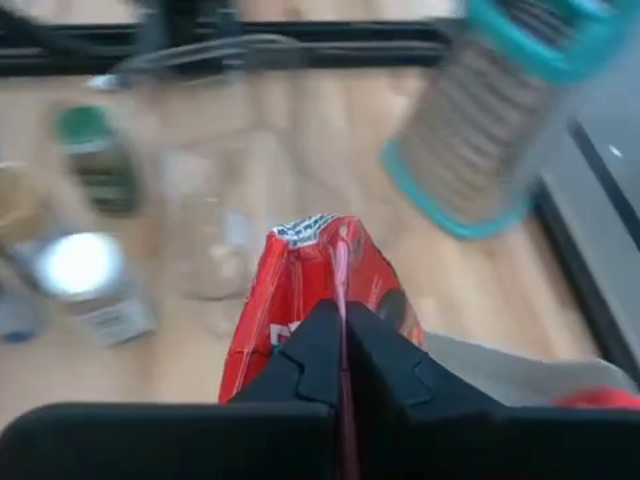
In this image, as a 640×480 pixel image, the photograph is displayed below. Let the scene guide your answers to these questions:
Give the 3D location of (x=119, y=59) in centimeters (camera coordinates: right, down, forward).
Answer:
(-24.0, -21.6, 50.7)

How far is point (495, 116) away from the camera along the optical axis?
35.0 cm

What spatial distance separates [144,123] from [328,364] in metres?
0.482

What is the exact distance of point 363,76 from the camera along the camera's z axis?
1.833 ft

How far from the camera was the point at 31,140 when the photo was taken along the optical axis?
1.493ft

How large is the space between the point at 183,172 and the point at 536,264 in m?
0.373

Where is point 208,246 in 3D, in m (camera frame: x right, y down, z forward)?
(-0.107, 0.006, 0.410)

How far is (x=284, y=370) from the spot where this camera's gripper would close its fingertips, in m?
0.043

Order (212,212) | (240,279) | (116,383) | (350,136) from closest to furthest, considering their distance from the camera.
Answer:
(116,383)
(240,279)
(212,212)
(350,136)

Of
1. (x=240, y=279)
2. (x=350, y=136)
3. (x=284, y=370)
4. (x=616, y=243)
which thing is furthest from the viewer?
(x=616, y=243)

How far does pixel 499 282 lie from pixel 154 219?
341 millimetres

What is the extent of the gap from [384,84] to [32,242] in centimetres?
43.2

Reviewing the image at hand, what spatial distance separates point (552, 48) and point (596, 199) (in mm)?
1624

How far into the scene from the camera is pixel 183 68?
1.699 feet

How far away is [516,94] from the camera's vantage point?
12.96 inches

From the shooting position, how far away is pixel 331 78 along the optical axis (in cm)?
55.2

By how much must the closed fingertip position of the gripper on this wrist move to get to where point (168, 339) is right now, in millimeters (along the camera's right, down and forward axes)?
(-135, 65, 252)

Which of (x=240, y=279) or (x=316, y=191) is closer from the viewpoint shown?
(x=240, y=279)

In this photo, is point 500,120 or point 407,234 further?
point 407,234

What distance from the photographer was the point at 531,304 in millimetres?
413

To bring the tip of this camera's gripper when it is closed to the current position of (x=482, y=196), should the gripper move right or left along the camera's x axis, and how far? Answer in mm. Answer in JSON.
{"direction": "right", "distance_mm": 142}

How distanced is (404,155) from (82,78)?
1.294 feet

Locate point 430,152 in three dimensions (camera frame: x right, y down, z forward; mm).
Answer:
(106, -85, 424)

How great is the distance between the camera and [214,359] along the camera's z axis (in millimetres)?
357

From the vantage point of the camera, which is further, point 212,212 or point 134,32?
point 134,32

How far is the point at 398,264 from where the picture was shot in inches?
16.56

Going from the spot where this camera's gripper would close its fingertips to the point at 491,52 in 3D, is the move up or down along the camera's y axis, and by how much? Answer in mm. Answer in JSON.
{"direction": "up", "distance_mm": 161}
